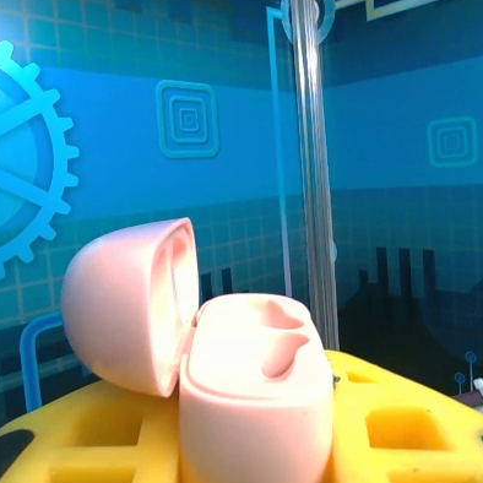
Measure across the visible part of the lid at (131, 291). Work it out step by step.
True span ≈ 2.4 cm
Opposite edges: (131, 227), (131, 389)
Span in pixels = 389 - 227 = 162 px
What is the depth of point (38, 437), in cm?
6.1
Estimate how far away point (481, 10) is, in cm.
69.9
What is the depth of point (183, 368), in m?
0.064
